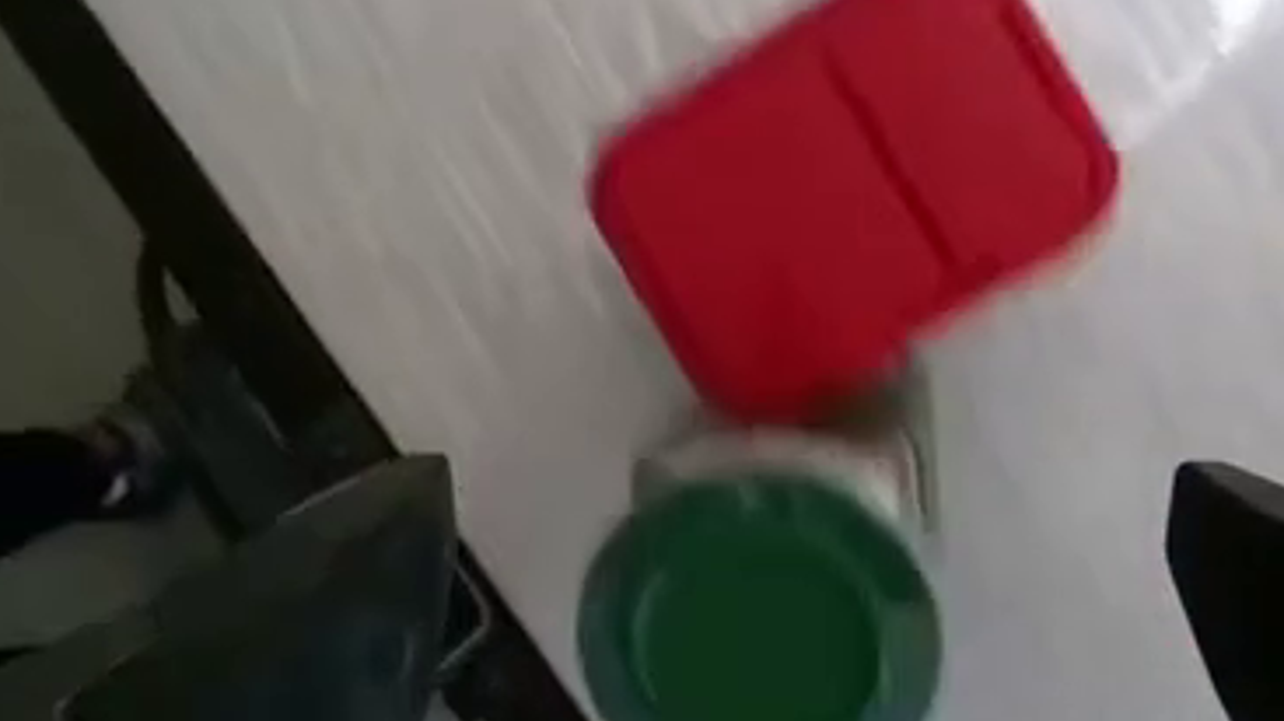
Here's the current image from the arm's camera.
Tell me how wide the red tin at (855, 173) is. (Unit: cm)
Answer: approximately 5 centimeters
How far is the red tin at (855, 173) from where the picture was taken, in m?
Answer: approximately 0.16 meters
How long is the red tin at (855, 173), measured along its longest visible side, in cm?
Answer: approximately 7 centimeters
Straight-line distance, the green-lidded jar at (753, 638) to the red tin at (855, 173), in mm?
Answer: approximately 65 millimeters
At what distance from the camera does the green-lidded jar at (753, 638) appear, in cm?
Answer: approximately 15 centimeters
